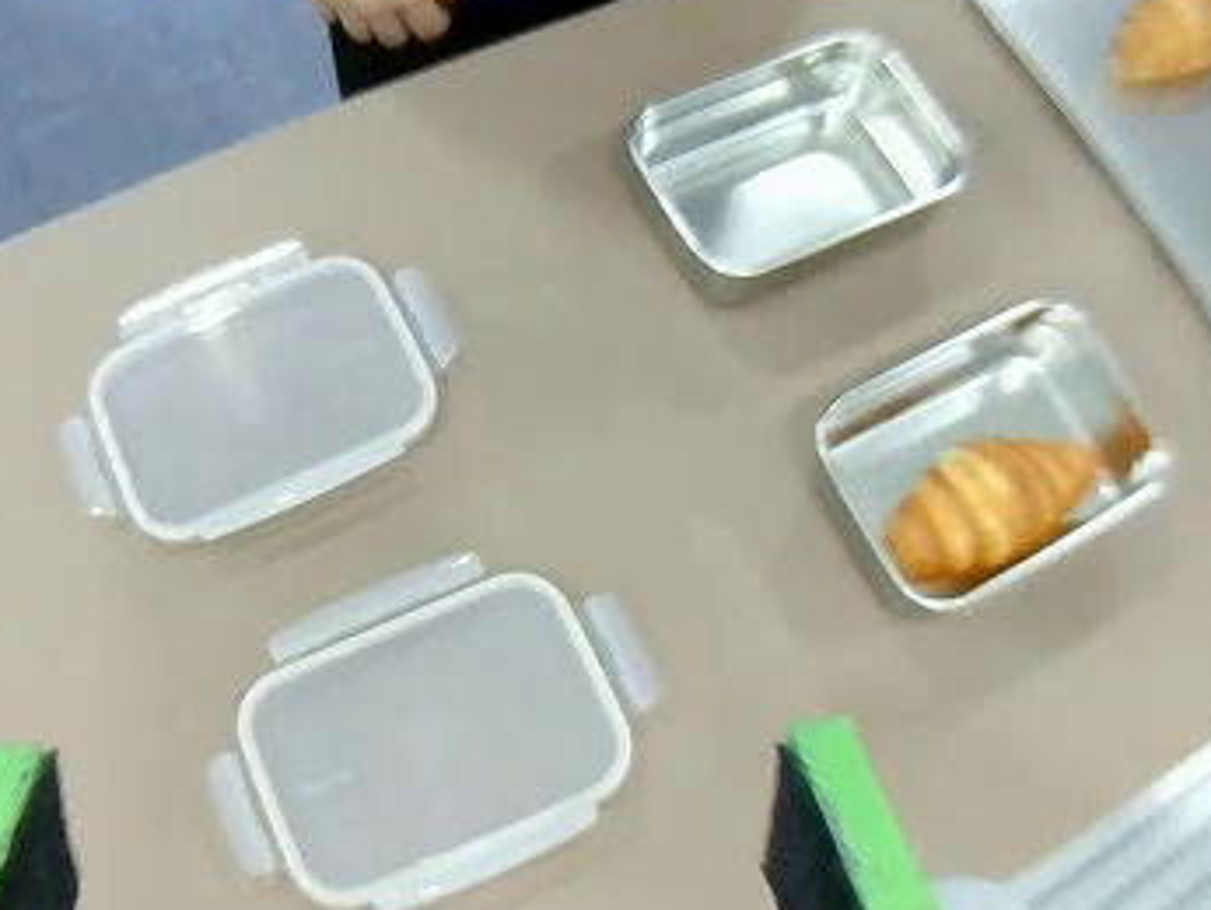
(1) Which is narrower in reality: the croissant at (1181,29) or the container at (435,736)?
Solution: The croissant
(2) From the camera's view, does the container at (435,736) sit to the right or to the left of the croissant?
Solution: Left
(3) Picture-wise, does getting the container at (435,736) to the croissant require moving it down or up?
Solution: Up
